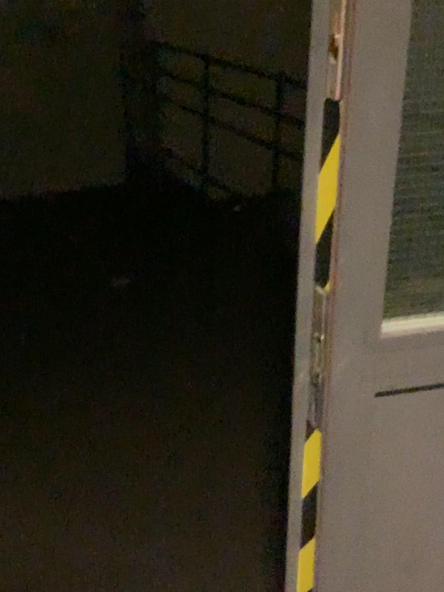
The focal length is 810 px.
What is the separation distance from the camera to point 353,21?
851 millimetres

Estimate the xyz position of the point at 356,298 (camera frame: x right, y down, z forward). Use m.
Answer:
(0.16, 0.00, 0.99)

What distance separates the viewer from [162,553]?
219cm

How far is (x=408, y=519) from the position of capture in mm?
1171

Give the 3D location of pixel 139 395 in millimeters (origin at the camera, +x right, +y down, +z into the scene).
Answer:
(-297, 360, 2923)

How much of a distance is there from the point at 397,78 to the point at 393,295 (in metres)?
0.28

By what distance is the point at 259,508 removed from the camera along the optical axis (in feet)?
7.88

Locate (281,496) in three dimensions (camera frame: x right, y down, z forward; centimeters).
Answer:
(8, 28, 116)

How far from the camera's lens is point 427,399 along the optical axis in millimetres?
1098

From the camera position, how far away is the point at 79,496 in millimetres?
2394

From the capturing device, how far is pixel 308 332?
1039 mm

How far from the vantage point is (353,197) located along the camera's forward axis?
0.93 m

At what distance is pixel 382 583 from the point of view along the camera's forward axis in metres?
1.20

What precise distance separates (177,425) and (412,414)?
172 centimetres
